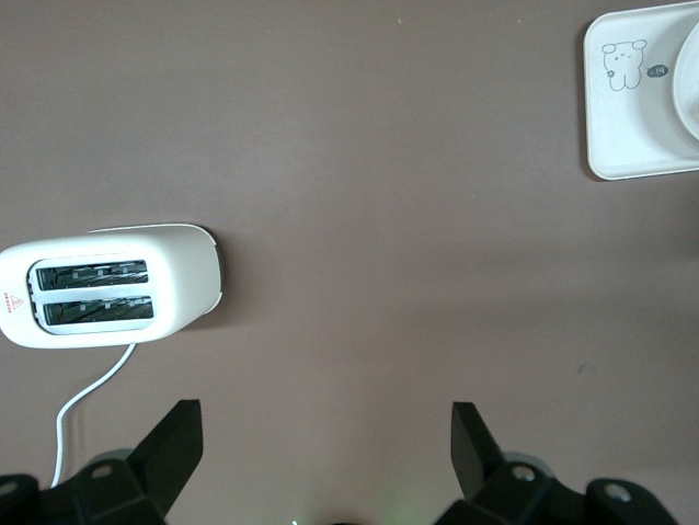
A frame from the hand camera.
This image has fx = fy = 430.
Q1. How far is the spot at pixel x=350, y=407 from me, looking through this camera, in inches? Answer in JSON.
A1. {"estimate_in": 25.8}

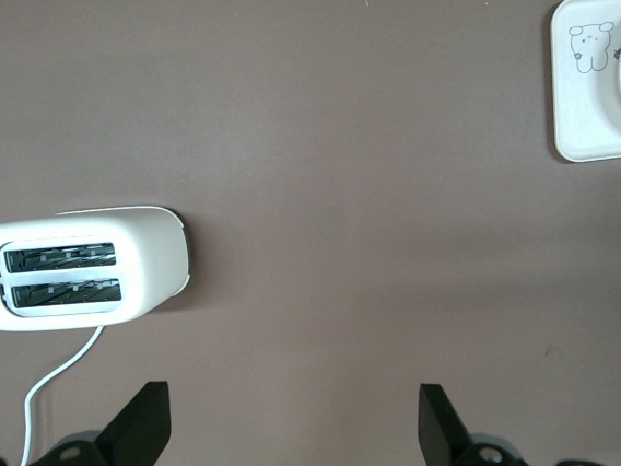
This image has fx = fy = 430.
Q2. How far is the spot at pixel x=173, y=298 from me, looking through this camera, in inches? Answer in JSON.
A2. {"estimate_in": 25.3}

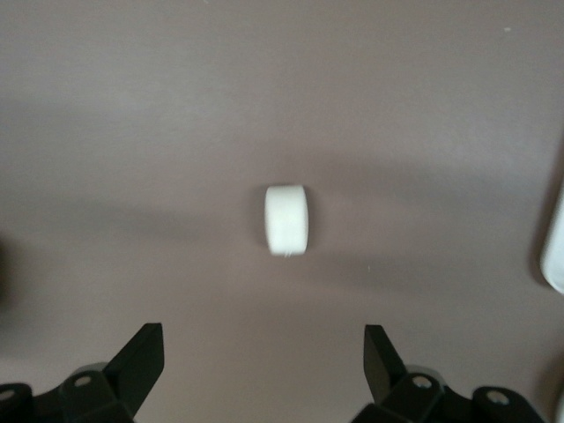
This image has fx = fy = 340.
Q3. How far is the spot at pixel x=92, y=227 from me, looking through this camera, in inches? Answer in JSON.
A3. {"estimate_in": 13.2}

